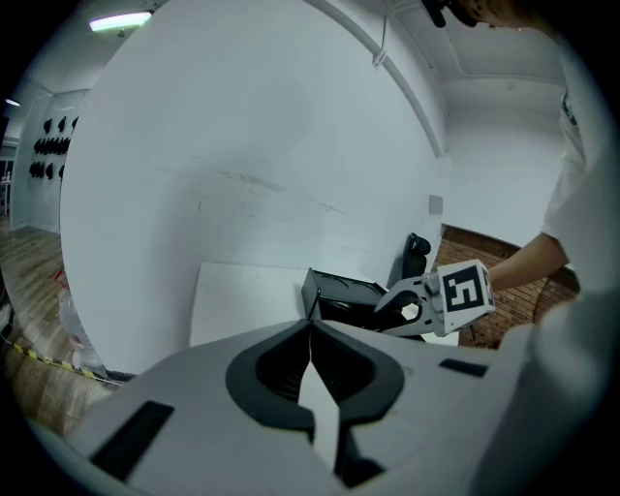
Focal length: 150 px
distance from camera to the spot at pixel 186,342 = 42 cm.
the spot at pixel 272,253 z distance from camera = 53 cm.
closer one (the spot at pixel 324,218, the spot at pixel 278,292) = The spot at pixel 278,292.
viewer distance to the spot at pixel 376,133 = 63 cm.
